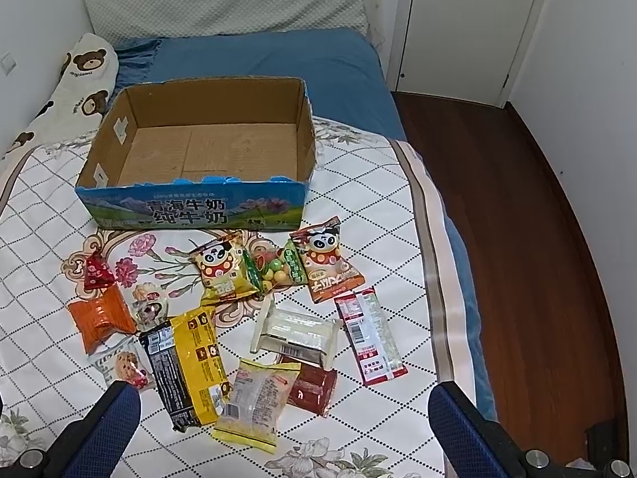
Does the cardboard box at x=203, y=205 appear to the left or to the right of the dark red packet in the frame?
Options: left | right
left
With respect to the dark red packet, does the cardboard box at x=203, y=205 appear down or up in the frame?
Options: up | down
up
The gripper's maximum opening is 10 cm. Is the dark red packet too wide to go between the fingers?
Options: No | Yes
No
